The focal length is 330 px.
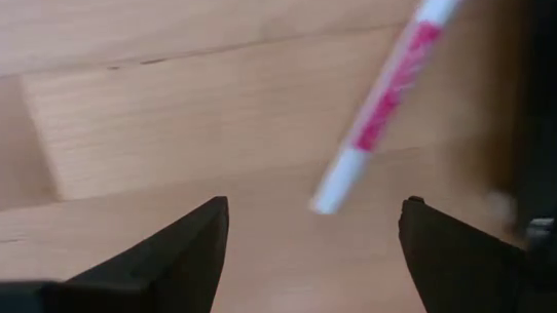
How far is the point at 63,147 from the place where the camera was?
11.7cm

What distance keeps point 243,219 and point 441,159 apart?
7.7 centimetres

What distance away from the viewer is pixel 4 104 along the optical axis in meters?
0.112

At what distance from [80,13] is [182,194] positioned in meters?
0.066

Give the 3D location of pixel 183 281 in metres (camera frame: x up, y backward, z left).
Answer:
(-0.026, -0.070, 0.020)

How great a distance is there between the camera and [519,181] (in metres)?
0.113

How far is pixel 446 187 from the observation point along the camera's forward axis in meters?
0.126

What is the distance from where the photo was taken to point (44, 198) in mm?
122

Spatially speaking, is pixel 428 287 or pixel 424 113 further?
pixel 424 113

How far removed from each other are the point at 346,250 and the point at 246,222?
0.136 ft

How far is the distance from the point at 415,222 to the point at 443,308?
0.023m

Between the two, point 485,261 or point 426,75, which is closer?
point 485,261

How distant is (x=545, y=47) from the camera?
0.098 m

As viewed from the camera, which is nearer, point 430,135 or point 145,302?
point 145,302

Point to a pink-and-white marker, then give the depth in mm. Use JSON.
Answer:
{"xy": [391, 98], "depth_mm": 113}

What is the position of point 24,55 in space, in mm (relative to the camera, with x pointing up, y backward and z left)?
(32, -107, 81)

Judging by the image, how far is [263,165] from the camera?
0.391 ft

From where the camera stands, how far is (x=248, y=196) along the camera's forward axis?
12.3 centimetres
